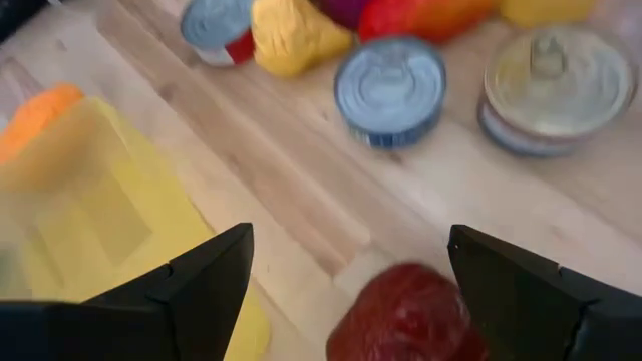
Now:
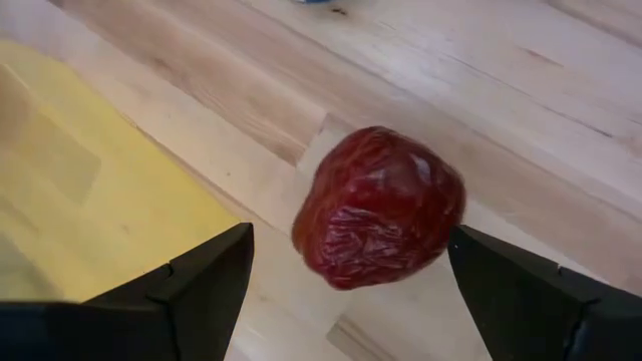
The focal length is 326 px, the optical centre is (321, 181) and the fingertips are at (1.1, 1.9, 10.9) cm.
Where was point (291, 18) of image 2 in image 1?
[354, 153]
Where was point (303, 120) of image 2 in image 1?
[349, 240]
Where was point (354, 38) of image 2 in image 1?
[404, 182]
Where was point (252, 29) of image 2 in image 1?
[320, 154]
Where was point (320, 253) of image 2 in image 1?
out of view
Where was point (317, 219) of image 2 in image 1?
[361, 337]
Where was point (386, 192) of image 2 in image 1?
[431, 325]
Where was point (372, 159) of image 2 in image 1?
[420, 293]
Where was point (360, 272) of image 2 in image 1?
out of view
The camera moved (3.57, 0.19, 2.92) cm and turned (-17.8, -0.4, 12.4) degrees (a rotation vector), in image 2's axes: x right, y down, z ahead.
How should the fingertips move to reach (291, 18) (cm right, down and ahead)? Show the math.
Same point in image 1: (354, 153)
Lens distortion: small
With the camera's turn undone = (354, 153) rotated by (17.8, 0.4, -12.4) degrees = (340, 38)
Disparity in x = 340 - 291 = 49 px
Pixels from centre = 340 - 321 = 19 px
Depth = (focal length * move right - pixels from centre * move ahead) / disparity = (326 * 3.57 - 19 * 2.92) / 49 = (1163.82 - 55.48) / 49 = 1108.34 / 49 = 22.6 cm
Right of the camera = (x - centre x) * depth / focal length = (291 - 321) * 22.6 / 326 = -2.1 cm
Down from the camera = (y - centre y) * depth / focal length = (18 - 181) * 22.6 / 326 = -11.3 cm
Offset = (right, down, depth) - fingertips = (-2.1, -11.3, 22.6) - (1.1, 1.9, 10.9) = (-3.2, -13.2, 11.7) cm
Between the fingers? no
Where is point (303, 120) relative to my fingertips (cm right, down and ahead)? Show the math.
Same point in image 1: (349, 240)
Lens distortion: small
With the camera's turn undone = (349, 240) rotated by (17.8, 0.4, -12.4) degrees = (352, 131)
Disparity in x = 352 - 303 = 49 px
Pixels from centre = 352 - 321 = 31 px
Depth = (focal length * move right - pixels from centre * move ahead) / disparity = (326 * 3.57 - 31 * 2.92) / 49 = (1163.82 - 90.52) / 49 = 1073.3 / 49 = 21.9 cm
Right of the camera = (x - centre x) * depth / focal length = (303 - 321) * 21.9 / 326 = -1.2 cm
Down from the camera = (y - centre y) * depth / focal length = (120 - 181) * 21.9 / 326 = -4.1 cm
Offset = (right, down, depth) - fingertips = (-1.2, -4.1, 21.9) - (1.1, 1.9, 10.9) = (-2.3, -6.0, 11.0) cm
Between the fingers? no
